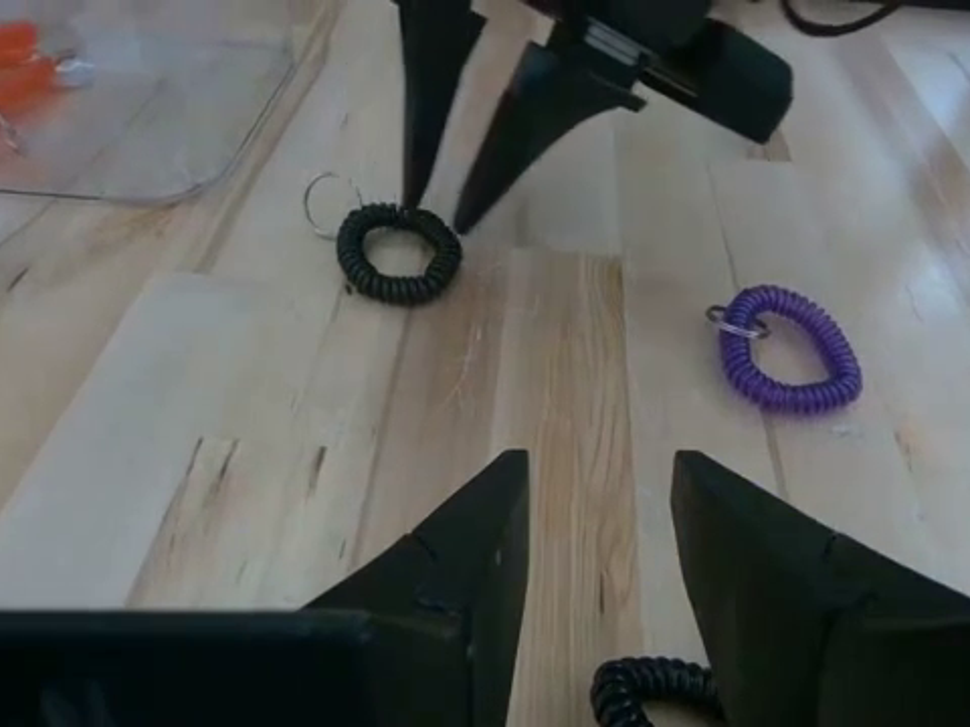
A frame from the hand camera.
[request] How much more forward travel do the fingers need to be level with the purple spring keychain at pixel <781, 396> in centimeters? No need to be exact.
[reply] 10 cm
[request] Quick check: fingertips to the black coil at pixel <409, 291>, along the approach axis, how far in centimeters? No need to be exact.
[reply] 13 cm
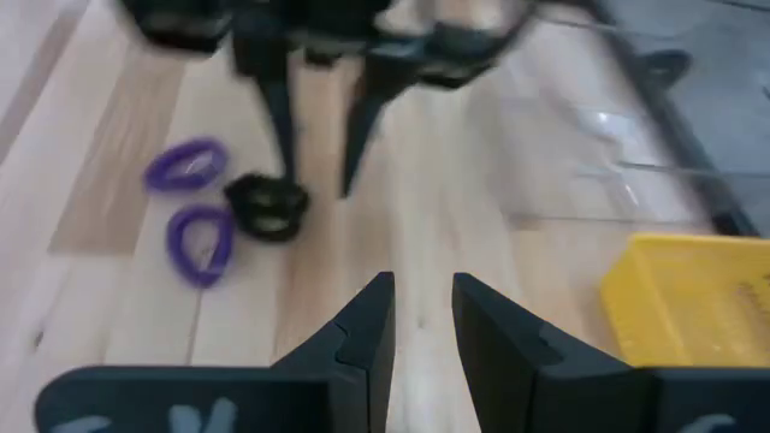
[request] How much more forward travel do the fingers need to be level with the yellow tray at pixel <686, 284> in centimeters? No need to be exact.
[reply] 18 cm
